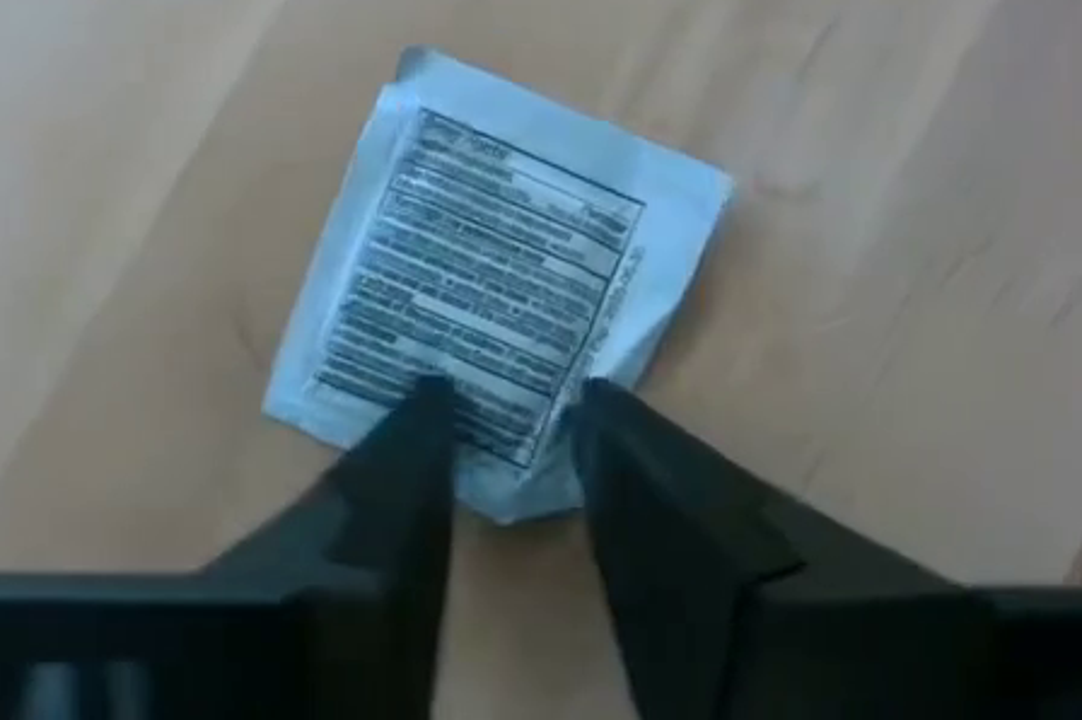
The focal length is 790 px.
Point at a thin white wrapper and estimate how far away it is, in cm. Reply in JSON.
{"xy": [520, 223], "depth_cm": 8.8}
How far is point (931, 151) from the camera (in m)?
0.081
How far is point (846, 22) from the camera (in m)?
0.082
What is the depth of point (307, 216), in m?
0.087
